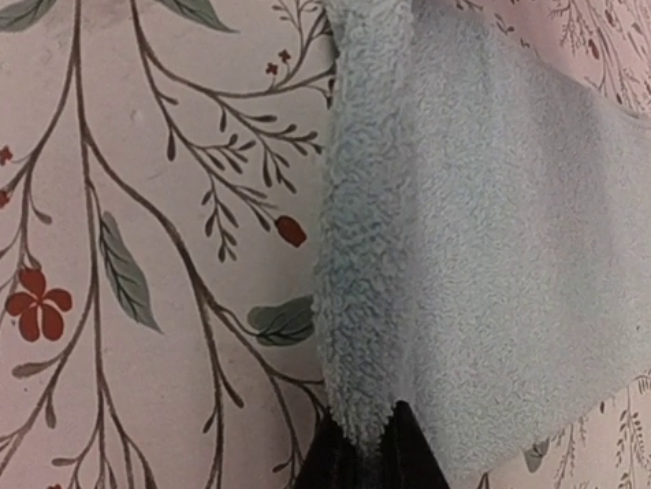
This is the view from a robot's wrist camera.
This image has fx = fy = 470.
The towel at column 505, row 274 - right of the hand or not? yes
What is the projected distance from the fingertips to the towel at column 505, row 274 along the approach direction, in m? 0.063 meters
